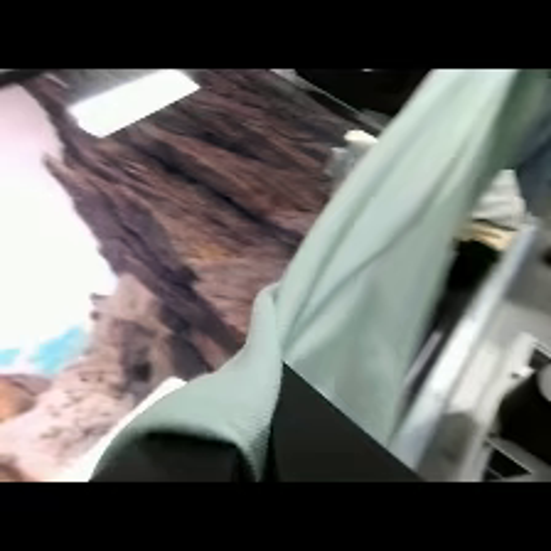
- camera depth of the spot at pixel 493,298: 105.4 cm
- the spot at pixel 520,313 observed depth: 105.4 cm
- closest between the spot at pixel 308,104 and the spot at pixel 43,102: The spot at pixel 43,102
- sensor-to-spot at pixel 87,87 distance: 109.4 cm
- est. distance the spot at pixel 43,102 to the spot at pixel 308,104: 54.6 cm
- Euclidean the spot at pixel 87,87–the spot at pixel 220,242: 43.2 cm
